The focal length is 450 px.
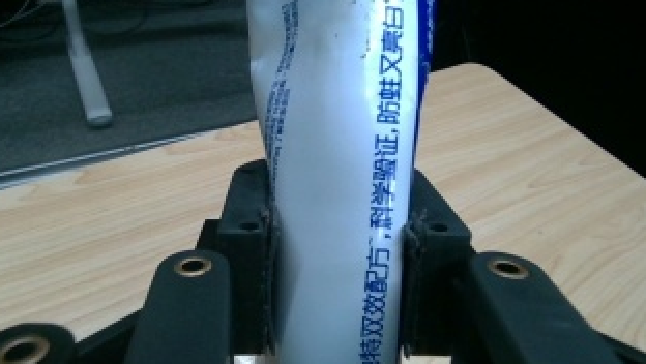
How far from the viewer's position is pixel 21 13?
1.514 metres

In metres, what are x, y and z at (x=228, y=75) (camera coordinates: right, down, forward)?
(-0.333, -0.376, 1.552)

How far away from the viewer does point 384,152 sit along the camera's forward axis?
0.078m

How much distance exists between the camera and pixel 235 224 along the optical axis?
0.078 meters

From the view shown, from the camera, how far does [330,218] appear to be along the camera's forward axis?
79mm

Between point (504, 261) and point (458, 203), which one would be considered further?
point (458, 203)

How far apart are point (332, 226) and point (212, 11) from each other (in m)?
1.950

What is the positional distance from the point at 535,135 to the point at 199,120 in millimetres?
1088

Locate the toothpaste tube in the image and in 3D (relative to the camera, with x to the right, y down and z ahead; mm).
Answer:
(344, 162), at (4, -3, 77)

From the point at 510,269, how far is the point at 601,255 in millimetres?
356

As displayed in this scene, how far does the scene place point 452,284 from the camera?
3.20 inches

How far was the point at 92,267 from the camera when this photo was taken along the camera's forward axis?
28.6 cm

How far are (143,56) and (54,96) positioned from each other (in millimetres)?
343

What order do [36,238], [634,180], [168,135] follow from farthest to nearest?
[168,135], [634,180], [36,238]

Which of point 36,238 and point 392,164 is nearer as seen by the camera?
point 392,164

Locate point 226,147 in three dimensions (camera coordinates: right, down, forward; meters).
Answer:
(-0.084, -0.030, 0.383)

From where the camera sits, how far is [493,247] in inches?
14.23

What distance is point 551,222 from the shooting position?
391mm
